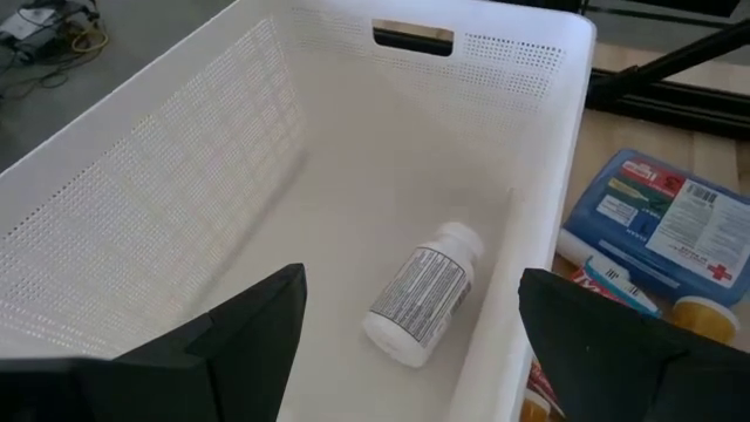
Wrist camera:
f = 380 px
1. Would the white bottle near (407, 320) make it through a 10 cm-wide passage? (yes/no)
yes
